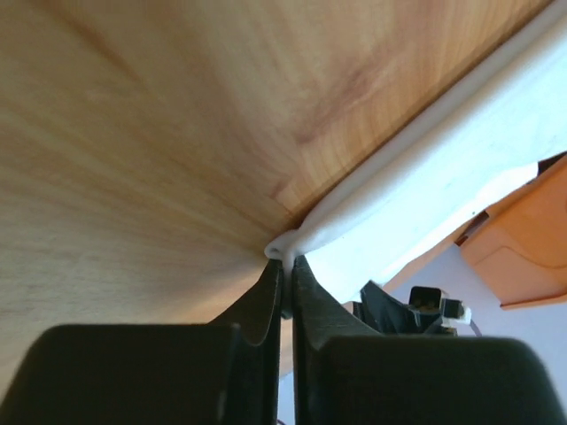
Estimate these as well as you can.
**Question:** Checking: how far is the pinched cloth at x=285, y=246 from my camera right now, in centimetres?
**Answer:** Maybe 13.5 centimetres.

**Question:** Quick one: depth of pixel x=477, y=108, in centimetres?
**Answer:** That's 12.3 centimetres.

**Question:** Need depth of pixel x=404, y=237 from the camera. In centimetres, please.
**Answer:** About 24.0 centimetres.

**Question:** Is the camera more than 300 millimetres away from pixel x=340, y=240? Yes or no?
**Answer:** No

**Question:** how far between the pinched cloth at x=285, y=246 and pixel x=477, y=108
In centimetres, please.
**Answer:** Best guess: 8.6 centimetres.

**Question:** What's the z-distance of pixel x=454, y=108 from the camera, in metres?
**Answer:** Around 0.124 metres.

